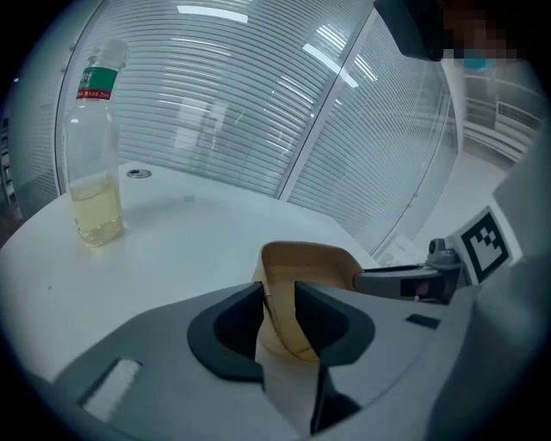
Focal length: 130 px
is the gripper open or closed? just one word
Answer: open
Please tell me whether the surface at 363,191 or the table at 188,232 is farther from the camera.
Answer: the surface at 363,191
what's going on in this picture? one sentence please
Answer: a gripper with dark fingers is at a tan, open-topped container on a white table, with a bottle of pale yellow liquid to the left and window blinds behind.
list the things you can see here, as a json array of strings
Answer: ["white table", "clear bottle with yellowish liquid", "tan open-topped container", "black gripper fingers", "black and white square marker", "window blinds", "ceiling light reflections"]
Is the surface at 220,298 less than 0.1 m out from the lens?
Answer: yes
